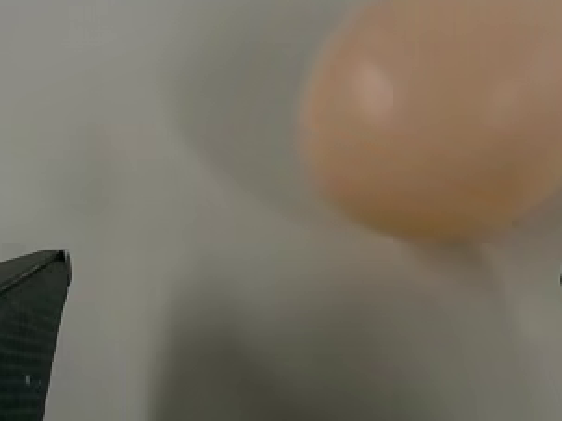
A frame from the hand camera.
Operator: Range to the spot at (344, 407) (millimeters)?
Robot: 108
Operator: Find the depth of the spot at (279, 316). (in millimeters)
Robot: 115
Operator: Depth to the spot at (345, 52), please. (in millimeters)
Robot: 119
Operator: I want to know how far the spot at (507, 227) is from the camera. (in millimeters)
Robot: 113
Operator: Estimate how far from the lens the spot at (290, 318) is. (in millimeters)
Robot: 115
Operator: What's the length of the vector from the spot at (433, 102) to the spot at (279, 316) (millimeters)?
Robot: 40
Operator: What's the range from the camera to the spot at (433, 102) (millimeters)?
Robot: 110
